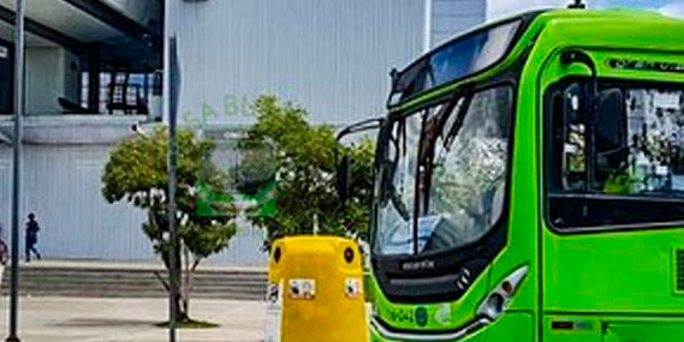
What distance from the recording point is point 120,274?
137 ft

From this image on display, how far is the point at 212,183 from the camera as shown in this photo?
95.3 ft

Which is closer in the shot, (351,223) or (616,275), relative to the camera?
(616,275)

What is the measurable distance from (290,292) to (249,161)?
27.3 feet

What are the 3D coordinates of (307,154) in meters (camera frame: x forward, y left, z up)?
(28.58, 0.68, 0.33)

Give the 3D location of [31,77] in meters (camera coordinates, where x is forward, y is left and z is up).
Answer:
(55.74, 11.88, 3.58)

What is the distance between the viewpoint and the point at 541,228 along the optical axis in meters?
10.8

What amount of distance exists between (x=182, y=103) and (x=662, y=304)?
39.0 m

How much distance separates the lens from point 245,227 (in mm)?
46201

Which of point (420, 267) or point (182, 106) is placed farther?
point (182, 106)

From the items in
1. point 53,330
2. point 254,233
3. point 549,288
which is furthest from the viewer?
point 254,233

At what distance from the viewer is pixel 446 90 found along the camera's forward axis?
39.6 feet

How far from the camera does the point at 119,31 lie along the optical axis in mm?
54171

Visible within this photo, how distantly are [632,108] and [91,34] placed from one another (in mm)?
45601

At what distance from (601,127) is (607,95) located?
0.81 feet

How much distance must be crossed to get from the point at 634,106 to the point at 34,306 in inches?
1044

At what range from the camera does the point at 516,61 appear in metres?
11.1

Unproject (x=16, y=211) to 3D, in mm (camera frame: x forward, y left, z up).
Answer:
(23736, 5299, -670)

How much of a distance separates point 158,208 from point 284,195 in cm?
248

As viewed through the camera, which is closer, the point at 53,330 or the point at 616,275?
the point at 616,275

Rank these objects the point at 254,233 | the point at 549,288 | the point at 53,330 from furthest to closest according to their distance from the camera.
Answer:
the point at 254,233 > the point at 53,330 > the point at 549,288

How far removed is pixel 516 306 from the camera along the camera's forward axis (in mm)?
10780

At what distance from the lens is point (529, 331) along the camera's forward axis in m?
10.8
